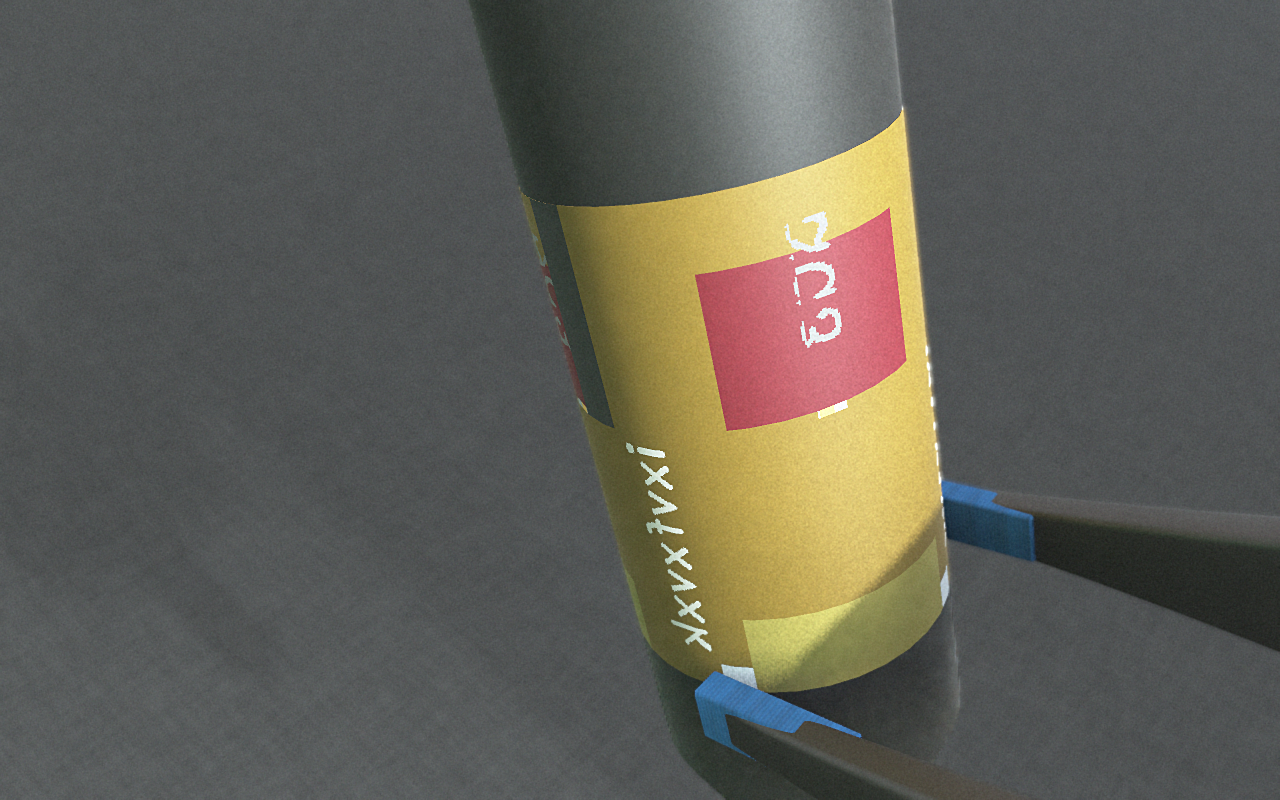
Input: the depth at the point at x=677, y=339?
A) 288 mm
B) 118 mm
C) 184 mm
D) 451 mm
Output: C)
Input: Judging from the image, how far is the point at x=113, y=308 from the point at x=17, y=1?
A) 2223 mm
B) 1059 mm
Output: B)
Input: Depth-wise, the point at x=17, y=1 or the point at x=583, y=396: which comes first?
A) the point at x=17, y=1
B) the point at x=583, y=396
Output: B)
Input: What depth would a depth sensor at the camera report for the point at x=816, y=17?
A) 94 mm
B) 163 mm
Output: B)
Input: Which is closest to the camera between the point at x=1082, y=123 and the point at x=113, y=308?
A) the point at x=113, y=308
B) the point at x=1082, y=123
Output: A)
Input: The point at x=609, y=557 is less than 320 mm from camera, true?
A) Yes
B) No
Output: B)
